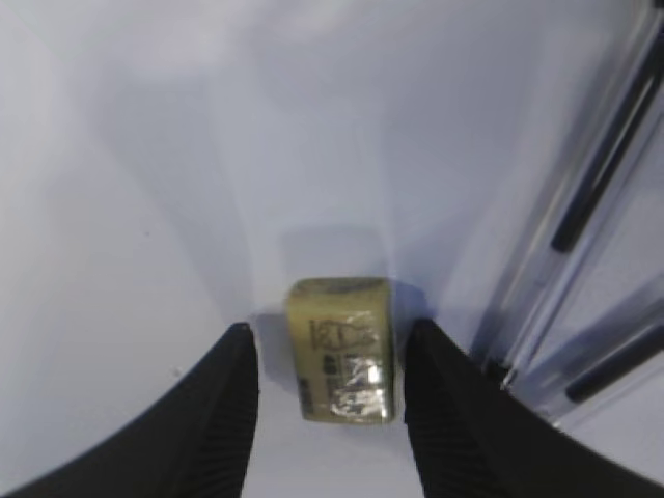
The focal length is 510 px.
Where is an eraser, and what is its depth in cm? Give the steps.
Pixel: (342, 354)
Edges: (336, 277), (346, 423)
Span in the image = √((346 − 336)² + (423 − 277)²) = 146 px
True span ≈ 3.4 cm
Depth = focal length × true span / span in the image = 510 × 3.4 / 146 = 11.9 cm
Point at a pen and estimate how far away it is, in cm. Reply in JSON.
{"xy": [591, 208], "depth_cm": 10.1}
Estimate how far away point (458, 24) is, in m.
0.090
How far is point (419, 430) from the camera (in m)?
0.105
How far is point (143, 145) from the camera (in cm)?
11.0
